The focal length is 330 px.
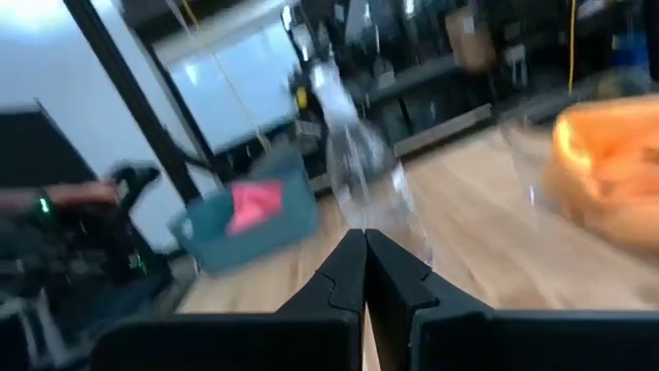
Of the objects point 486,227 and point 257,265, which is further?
point 257,265

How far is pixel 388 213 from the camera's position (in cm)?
34.8

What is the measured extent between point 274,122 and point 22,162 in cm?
203.2

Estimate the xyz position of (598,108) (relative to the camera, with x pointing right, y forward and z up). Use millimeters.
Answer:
(262, 329, 78)

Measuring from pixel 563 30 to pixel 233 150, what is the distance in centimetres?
300.7

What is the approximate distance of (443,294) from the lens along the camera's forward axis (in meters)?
0.06

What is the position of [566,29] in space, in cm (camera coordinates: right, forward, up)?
(148.6, 212.6, 101.3)

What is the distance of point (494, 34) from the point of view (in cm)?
218.3

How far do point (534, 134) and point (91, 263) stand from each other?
0.88m

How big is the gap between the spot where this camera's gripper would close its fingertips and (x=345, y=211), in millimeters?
253

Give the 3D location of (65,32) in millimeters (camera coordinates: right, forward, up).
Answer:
(-1999, 2439, 1139)

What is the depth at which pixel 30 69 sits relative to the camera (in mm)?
2404

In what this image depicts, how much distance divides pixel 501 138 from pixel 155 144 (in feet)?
2.40

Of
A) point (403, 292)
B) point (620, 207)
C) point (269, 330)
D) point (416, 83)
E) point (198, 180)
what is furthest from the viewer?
point (416, 83)

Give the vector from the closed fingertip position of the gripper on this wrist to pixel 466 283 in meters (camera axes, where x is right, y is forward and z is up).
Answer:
(0.127, 0.241, -0.084)

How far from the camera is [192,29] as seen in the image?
3.24 m

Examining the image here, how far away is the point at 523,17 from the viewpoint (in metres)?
2.09

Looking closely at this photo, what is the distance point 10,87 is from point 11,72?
0.10m

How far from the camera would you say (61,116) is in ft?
8.23

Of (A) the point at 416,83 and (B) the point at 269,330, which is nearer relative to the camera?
(B) the point at 269,330

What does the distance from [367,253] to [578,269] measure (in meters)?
0.32

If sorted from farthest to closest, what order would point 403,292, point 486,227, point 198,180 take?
point 198,180, point 486,227, point 403,292

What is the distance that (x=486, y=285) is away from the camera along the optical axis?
1.101 feet

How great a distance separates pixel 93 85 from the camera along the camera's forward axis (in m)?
2.54

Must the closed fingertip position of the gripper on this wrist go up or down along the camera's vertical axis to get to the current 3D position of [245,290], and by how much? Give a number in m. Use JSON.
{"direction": "down", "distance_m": 0.148}

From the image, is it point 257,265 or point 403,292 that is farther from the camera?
point 257,265

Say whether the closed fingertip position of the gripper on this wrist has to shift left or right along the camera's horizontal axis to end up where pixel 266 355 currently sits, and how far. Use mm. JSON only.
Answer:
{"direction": "left", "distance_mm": 18}
